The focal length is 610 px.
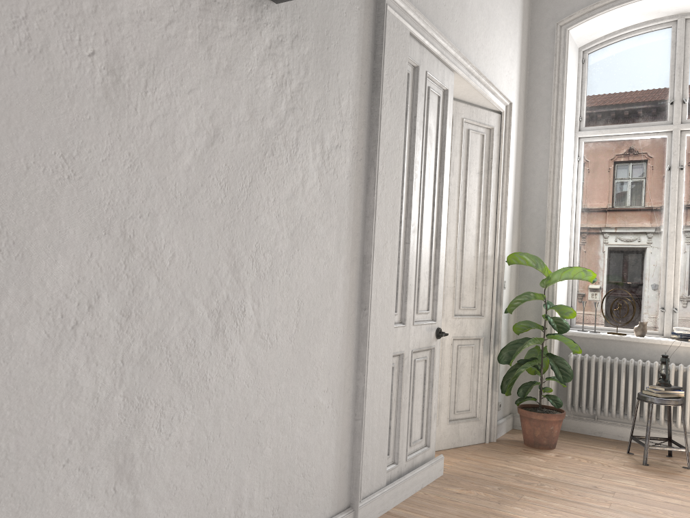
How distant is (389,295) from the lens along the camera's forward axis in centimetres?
349

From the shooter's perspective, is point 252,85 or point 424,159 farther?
point 424,159

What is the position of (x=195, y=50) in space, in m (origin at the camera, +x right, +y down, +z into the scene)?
(-0.53, -0.74, 2.15)

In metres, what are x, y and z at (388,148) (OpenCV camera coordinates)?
(0.25, -0.62, 3.42)

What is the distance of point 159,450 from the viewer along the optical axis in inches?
81.0

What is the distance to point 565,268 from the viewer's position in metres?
5.05

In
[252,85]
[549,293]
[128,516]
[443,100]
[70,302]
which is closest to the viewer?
[70,302]

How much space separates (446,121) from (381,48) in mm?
1097

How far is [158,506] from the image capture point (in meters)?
2.06

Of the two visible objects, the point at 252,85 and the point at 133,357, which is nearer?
the point at 133,357

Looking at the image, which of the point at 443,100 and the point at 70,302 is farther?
the point at 443,100

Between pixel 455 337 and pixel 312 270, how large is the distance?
240 cm

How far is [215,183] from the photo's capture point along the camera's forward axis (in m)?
2.25

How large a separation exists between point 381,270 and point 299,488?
124 centimetres

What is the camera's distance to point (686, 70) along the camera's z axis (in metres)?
5.56

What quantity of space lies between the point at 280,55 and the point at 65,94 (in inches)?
41.4

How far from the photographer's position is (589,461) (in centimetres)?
473

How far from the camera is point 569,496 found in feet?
12.8

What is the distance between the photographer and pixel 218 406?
2298 millimetres

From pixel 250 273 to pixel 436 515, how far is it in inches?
77.5

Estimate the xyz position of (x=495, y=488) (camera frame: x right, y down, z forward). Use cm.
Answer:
(99, 151, 397)

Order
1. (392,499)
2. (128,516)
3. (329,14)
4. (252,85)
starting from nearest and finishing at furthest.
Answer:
(128,516)
(252,85)
(329,14)
(392,499)

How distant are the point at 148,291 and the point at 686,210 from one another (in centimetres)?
517
